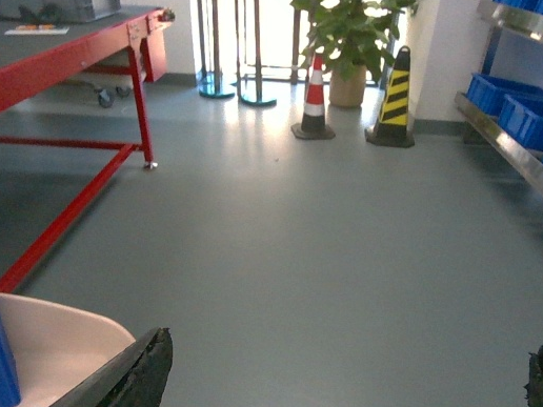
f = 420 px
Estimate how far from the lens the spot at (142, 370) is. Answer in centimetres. About 8.4 cm.
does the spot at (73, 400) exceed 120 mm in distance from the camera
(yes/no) No.
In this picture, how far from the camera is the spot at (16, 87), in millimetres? About 1313 mm.
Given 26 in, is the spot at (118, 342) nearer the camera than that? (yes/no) Yes.
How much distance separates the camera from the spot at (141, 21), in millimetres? About 2230 mm.
